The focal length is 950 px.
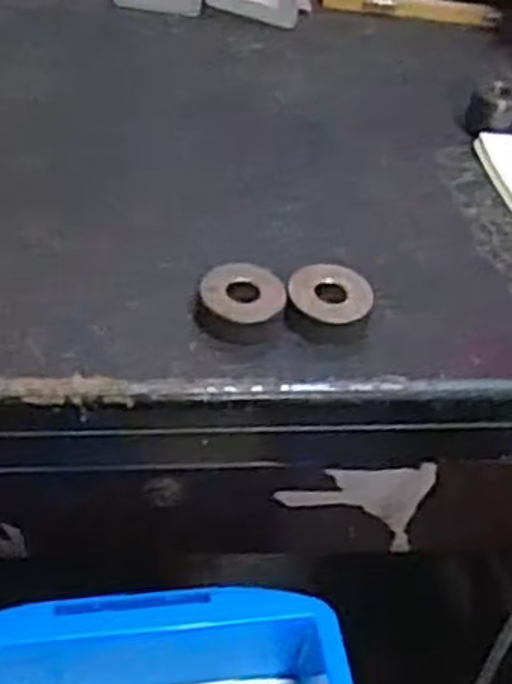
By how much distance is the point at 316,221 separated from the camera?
20.02 inches

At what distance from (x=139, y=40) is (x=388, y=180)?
207mm

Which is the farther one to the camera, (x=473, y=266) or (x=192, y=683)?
(x=192, y=683)

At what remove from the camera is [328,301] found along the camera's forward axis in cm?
44.6

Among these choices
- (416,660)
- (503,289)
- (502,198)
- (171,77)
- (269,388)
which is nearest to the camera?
(269,388)

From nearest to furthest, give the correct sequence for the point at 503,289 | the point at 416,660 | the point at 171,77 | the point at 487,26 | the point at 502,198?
the point at 503,289 < the point at 502,198 < the point at 171,77 < the point at 487,26 < the point at 416,660

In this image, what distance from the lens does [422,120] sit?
600 millimetres

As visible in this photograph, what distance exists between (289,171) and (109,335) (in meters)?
0.168

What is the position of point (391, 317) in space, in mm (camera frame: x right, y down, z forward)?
(66, -12, 461)

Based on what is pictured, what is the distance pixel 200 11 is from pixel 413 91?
163 mm

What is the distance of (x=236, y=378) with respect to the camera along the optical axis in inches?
16.64

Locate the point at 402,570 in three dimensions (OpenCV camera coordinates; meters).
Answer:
(0.129, 0.200, 0.846)

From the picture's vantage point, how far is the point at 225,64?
62.0 centimetres

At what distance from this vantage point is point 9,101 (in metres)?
0.566

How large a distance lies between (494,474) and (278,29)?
0.369m

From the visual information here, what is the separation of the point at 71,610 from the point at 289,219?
0.264m

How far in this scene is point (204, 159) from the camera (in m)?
0.544

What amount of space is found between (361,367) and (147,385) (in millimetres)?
99

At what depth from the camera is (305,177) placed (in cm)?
53.8

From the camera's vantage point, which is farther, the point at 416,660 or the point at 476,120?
the point at 416,660

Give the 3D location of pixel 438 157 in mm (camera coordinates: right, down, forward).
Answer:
(111, -112, 572)

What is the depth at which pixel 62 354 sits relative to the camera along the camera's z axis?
421 millimetres

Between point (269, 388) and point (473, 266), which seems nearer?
point (269, 388)
